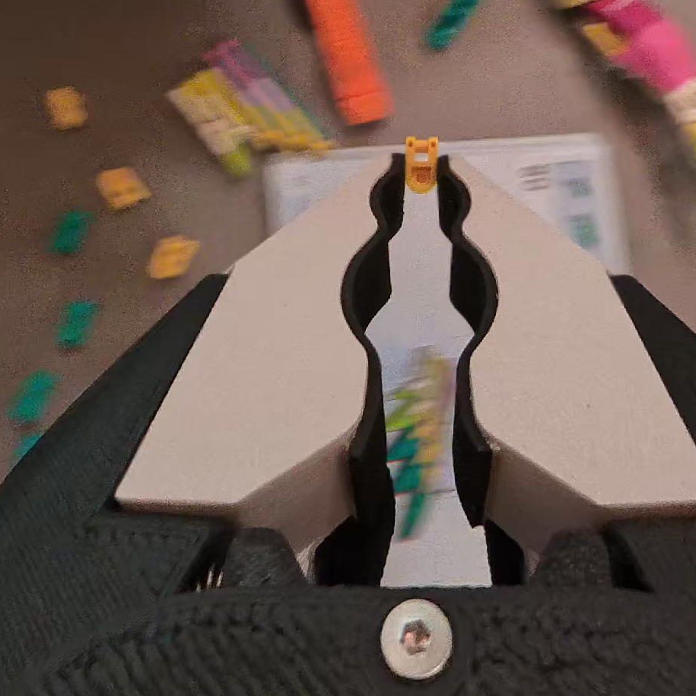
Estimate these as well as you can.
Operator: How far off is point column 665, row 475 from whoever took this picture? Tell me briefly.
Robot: Close to 2.7 inches.
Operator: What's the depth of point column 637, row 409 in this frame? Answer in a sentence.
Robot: That's 2.9 inches.
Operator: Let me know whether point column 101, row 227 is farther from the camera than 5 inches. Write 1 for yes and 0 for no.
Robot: 1
